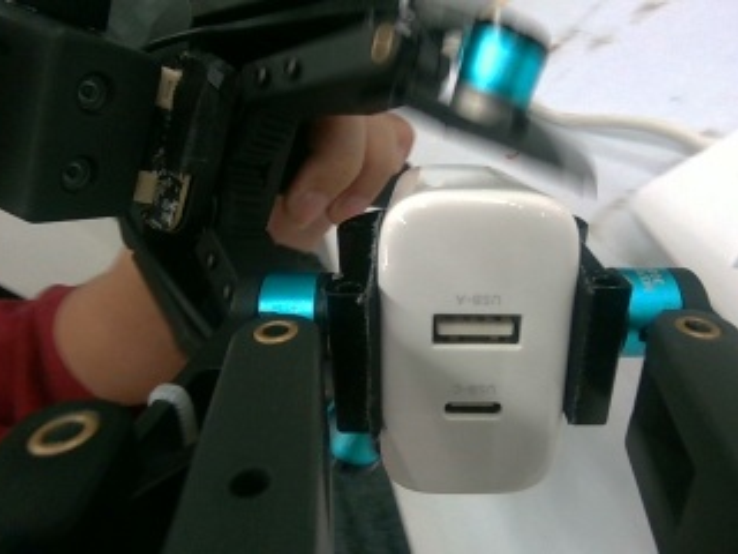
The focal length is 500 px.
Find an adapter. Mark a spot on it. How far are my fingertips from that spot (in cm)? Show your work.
Where the fingertips would meet: at (455, 315), depth ≈ 11.2 cm
Adapter: at (480, 236), depth ≈ 8.6 cm
Ahead = object depth − fingertip depth = 8.6 − 11.2 = -2.6 cm
Right of the fingertips ≈ 0.2 cm
Down from the fingertips ≈ -1.5 cm
Straight-line distance = √(ahead² + right² + down²) = √((-2.6)² + 0.2² + (-1.5)²) = 3.0 cm
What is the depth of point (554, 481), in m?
0.179
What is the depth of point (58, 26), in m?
0.114
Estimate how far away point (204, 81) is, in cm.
13.8
